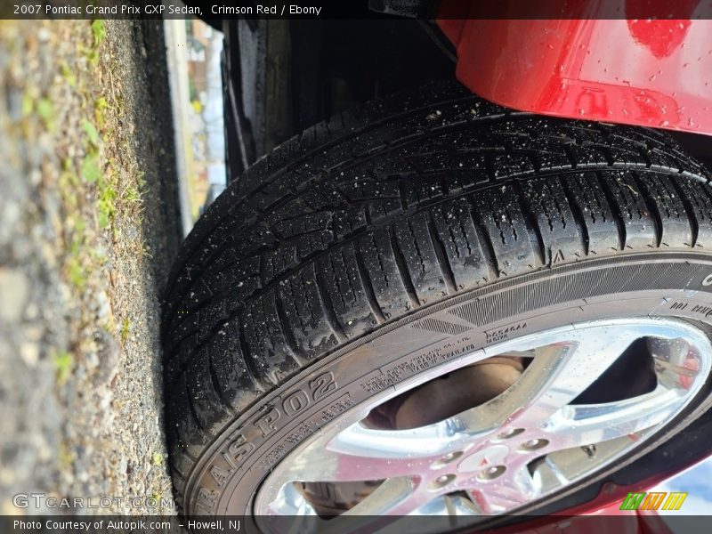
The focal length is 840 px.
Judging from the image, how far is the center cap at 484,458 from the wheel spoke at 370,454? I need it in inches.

5.7 inches.

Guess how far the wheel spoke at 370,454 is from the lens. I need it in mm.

840 millimetres.

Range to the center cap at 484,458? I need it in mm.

909 millimetres.

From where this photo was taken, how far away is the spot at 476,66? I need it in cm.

67.0 centimetres.

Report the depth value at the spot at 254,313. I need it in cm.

74.8 centimetres.

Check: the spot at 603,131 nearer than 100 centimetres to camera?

Yes.

